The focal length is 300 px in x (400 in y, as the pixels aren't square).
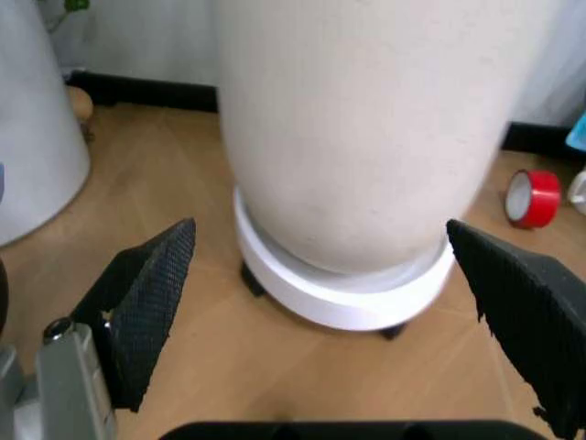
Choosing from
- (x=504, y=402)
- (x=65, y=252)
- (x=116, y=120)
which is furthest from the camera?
(x=116, y=120)

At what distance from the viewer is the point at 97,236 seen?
631mm

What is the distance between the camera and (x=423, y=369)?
1.579 feet

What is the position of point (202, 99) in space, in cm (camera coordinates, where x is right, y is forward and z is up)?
(-26.0, 89.1, 27.8)

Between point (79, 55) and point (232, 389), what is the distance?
85.4 cm

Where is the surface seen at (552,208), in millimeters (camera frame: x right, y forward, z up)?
(533, 595, 22)

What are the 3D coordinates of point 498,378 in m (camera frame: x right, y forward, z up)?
(0.338, 0.475, -0.187)

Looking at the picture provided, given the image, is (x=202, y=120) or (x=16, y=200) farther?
(x=202, y=120)

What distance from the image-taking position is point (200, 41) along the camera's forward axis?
81.4cm

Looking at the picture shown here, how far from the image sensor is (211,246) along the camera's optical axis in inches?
24.38

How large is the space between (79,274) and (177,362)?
10.42 inches

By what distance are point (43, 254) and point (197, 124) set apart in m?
0.443

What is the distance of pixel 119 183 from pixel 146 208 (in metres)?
0.110

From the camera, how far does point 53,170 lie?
59.5 centimetres

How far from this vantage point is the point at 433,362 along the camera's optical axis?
0.488 meters

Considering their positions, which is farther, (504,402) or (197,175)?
(197,175)

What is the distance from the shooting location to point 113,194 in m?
0.704

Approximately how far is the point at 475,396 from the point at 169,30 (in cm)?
92.2

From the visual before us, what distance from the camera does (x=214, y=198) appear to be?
702mm

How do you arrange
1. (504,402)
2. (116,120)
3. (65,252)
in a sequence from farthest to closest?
(116,120) → (65,252) → (504,402)

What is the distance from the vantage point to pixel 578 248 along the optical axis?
62.9cm

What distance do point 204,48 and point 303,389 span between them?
27.95 inches

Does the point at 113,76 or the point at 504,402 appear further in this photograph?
the point at 113,76
